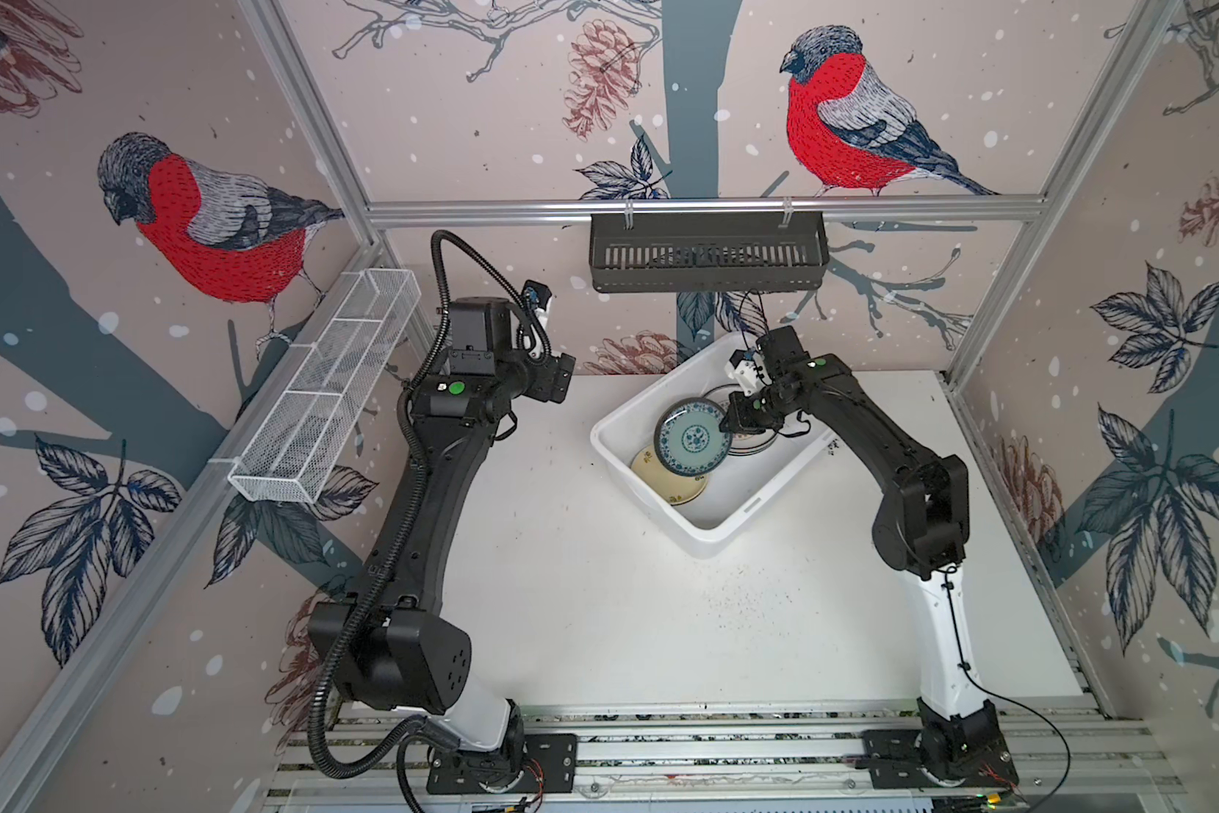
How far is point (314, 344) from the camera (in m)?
0.79
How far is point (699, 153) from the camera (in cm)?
90.7
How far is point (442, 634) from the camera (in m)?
0.45
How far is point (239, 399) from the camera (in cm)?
71.1
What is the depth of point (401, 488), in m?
0.48
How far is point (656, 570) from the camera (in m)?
0.94
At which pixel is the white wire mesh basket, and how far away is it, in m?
(299, 445), 0.725 m
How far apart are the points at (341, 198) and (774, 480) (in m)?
0.87
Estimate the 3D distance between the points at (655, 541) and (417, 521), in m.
0.56
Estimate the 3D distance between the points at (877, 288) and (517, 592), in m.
0.91
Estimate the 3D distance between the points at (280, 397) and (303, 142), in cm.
42.0
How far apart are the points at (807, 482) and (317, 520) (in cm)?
85.8
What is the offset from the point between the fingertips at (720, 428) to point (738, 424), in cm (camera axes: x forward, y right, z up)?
-11.2, 1.9, 0.8
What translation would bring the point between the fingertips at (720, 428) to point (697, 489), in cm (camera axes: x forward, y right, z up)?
3.6, -4.0, -11.6
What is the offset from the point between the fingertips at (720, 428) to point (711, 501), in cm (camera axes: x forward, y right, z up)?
3.4, -1.4, -13.8
